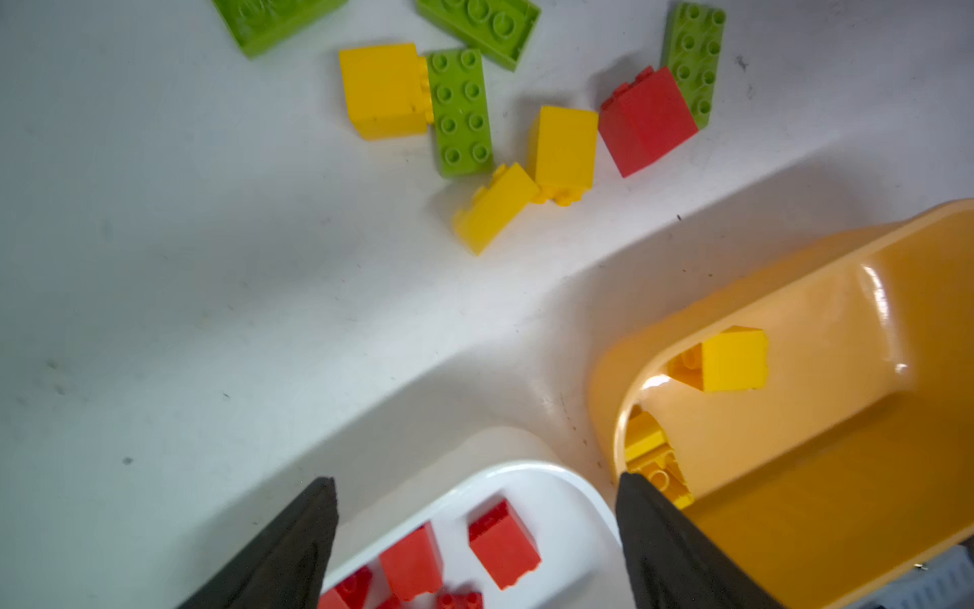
So that the arms' paths don't cross, which object should the right-hand arm in the image handle, the green lego located at column 695, row 32 or the green brick located at column 458, row 92? Answer in JSON.
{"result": "the green lego"}
If the camera image were flipped horizontally, on which side of the green lego located at column 695, row 32 would the green brick located at column 458, row 92 appear, right or left? Answer in JSON.
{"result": "right"}
